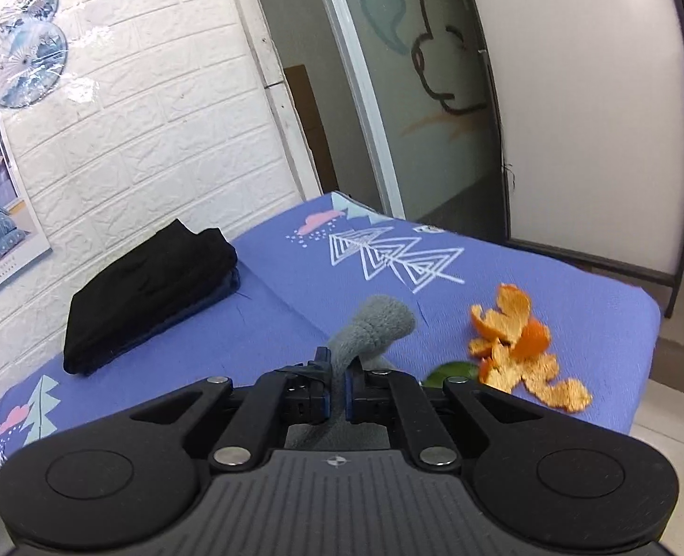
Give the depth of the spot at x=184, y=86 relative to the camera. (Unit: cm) 46.4 cm.
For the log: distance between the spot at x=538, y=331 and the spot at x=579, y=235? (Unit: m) 0.757 m.
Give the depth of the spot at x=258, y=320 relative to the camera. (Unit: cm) 35.1 cm.
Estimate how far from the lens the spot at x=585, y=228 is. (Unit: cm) 73.0 cm.
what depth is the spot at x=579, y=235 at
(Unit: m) 0.755 m.
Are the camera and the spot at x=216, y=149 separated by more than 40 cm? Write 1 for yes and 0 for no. 1
